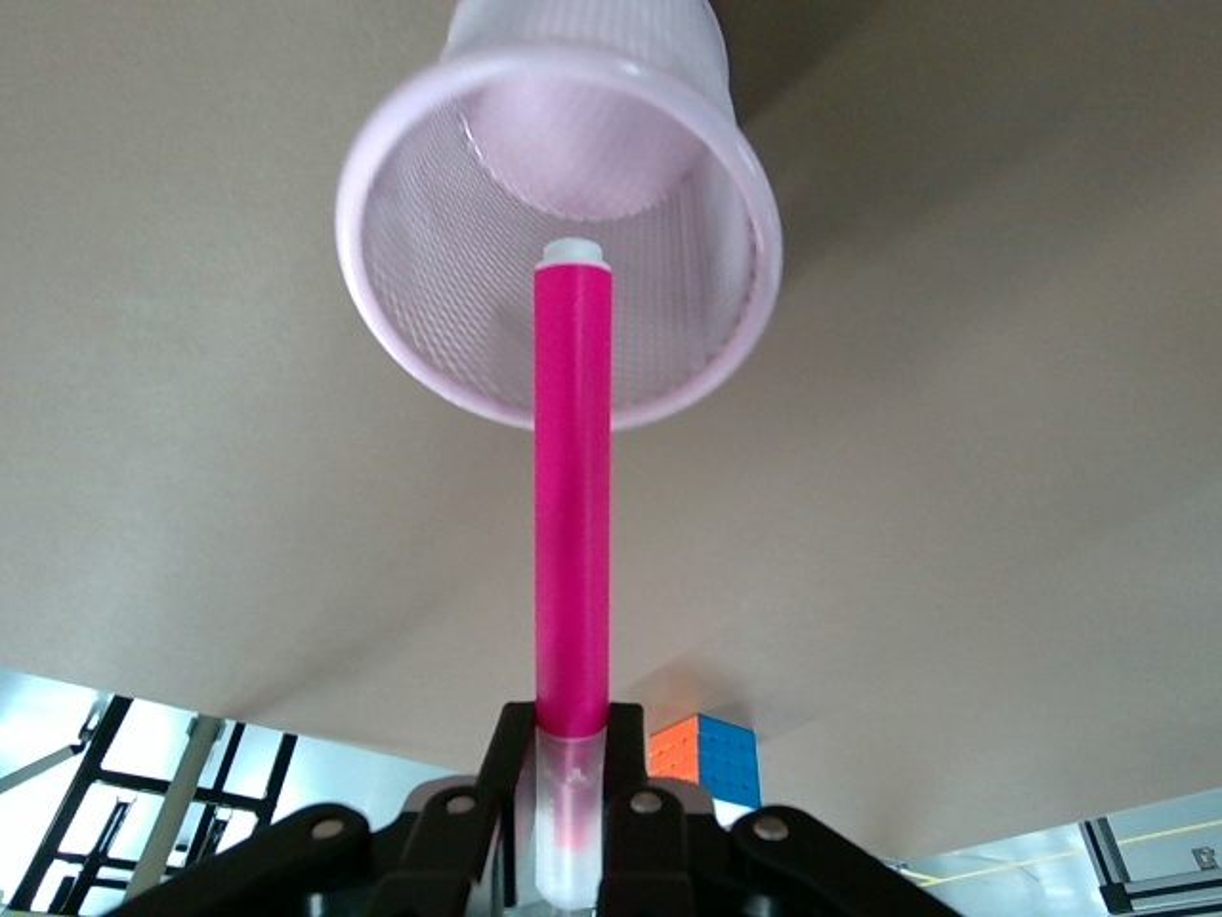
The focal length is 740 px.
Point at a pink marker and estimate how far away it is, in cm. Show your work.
Location: (569, 277)
Opposite edges: (537, 574), (608, 574)
Apparent size = 608 - 537 = 71 px
Physical size: about 1.4 cm
Distance from the camera = focal length * physical size / apparent size = 740 * 1.4 / 71 = 14.6 cm
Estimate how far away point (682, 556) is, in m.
0.390
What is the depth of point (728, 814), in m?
0.537
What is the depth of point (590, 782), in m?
0.149
